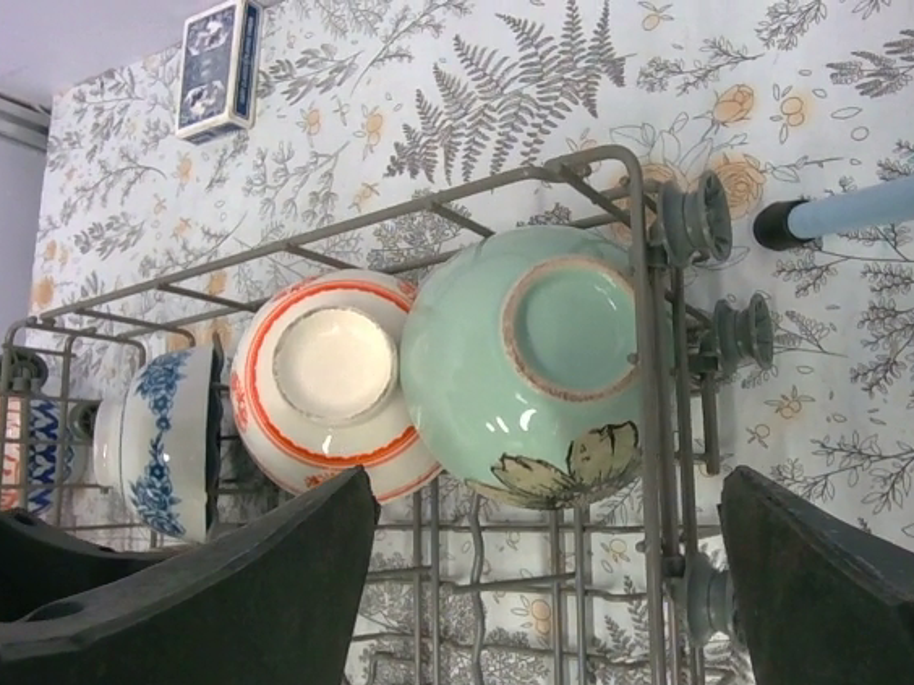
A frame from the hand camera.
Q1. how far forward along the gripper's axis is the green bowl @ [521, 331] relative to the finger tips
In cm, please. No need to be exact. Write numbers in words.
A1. Nine centimetres

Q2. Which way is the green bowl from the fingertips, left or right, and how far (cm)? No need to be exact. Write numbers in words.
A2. One centimetre left

